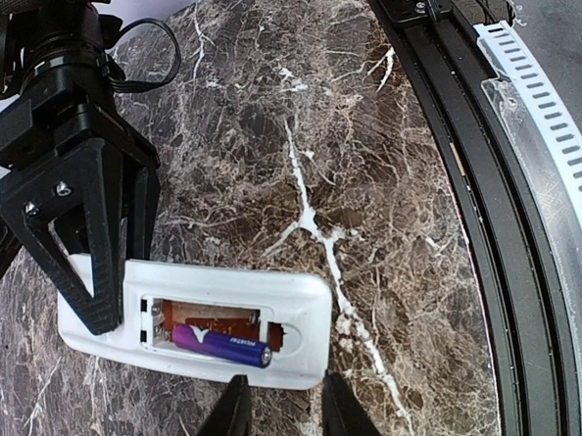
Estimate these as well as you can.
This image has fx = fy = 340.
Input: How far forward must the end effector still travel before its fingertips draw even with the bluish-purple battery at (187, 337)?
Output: 1.2 in from the fingertips.
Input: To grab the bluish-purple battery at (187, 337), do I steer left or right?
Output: The answer is left.
